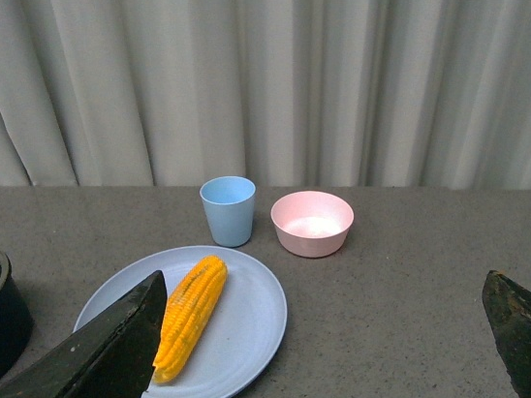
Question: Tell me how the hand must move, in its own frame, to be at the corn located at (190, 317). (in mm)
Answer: Left 105 millimeters, down 234 millimeters, forward 200 millimeters.

